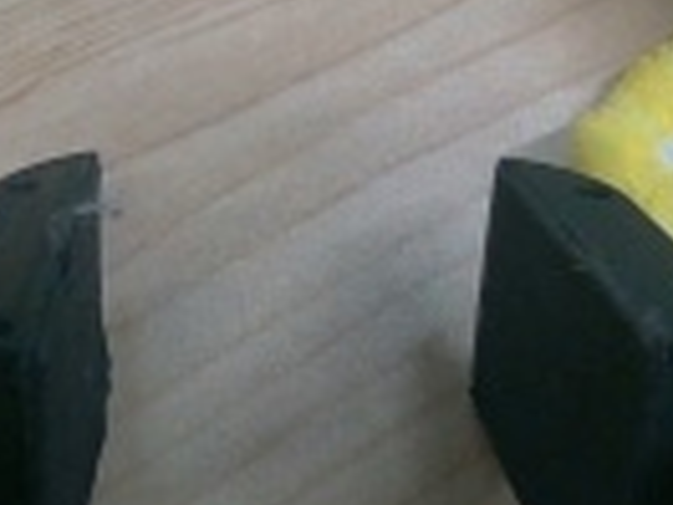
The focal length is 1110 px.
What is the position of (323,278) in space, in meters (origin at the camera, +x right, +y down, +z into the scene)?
(-0.002, 0.003, 0.116)

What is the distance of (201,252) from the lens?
11.5 cm

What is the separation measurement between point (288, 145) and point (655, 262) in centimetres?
5.0

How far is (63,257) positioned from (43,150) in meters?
0.04

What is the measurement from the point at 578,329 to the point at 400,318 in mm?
34

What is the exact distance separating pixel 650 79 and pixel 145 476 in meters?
0.07

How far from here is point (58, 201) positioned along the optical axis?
0.09 m

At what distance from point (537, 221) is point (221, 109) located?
1.85 inches

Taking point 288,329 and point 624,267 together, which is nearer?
point 624,267

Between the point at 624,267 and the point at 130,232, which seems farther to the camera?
the point at 130,232

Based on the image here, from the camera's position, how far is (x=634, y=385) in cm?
7.5

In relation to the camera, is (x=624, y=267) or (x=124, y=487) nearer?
(x=624, y=267)

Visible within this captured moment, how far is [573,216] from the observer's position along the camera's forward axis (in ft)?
0.29

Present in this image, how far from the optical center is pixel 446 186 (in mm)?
122

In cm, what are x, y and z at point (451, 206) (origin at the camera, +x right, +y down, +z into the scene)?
(1.2, -0.5, 12.1)

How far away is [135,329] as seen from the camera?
110mm

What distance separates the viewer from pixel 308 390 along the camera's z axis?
0.11 m

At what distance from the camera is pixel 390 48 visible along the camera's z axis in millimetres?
130

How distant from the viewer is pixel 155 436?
106mm

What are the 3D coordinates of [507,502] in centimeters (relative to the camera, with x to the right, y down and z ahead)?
(1.6, 2.3, 10.7)
